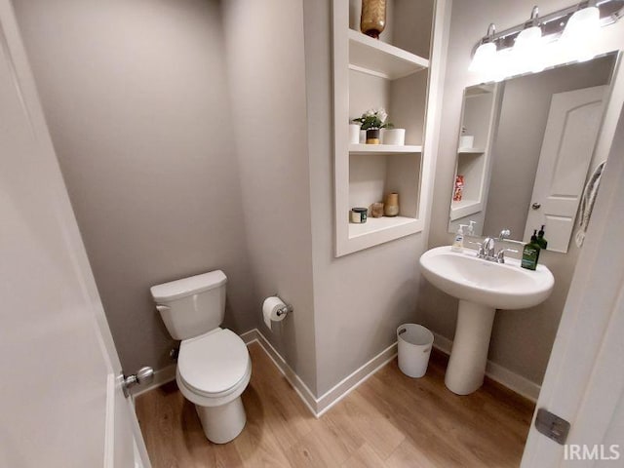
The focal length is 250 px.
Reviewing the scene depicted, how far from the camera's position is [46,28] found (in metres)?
1.12

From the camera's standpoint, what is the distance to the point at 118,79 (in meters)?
1.30

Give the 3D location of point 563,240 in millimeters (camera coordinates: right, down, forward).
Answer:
(1277, 32, 1277)

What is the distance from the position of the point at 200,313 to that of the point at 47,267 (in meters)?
1.31

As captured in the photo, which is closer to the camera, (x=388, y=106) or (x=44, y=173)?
(x=44, y=173)

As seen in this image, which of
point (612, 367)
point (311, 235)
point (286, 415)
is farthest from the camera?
point (286, 415)

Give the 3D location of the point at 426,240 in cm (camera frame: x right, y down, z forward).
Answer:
(84, 5, 185)

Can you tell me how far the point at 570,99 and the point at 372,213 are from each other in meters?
1.09

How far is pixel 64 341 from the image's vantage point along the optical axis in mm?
372

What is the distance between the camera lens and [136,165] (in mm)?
1416

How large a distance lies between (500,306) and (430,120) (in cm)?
110

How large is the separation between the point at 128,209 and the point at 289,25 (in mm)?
1258

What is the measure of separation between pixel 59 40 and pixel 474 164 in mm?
2248

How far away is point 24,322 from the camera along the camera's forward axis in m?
0.28

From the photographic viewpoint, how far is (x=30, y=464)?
23 centimetres

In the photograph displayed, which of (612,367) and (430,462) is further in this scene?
(430,462)

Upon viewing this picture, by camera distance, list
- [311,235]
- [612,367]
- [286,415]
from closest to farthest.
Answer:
[612,367] → [311,235] → [286,415]

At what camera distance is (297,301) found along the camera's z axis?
141cm

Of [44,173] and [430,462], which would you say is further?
[430,462]

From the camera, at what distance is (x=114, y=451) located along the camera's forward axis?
457 mm

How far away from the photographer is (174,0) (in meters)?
1.36

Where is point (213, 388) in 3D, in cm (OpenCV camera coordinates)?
(-48, 74, 121)

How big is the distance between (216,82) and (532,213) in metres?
1.99
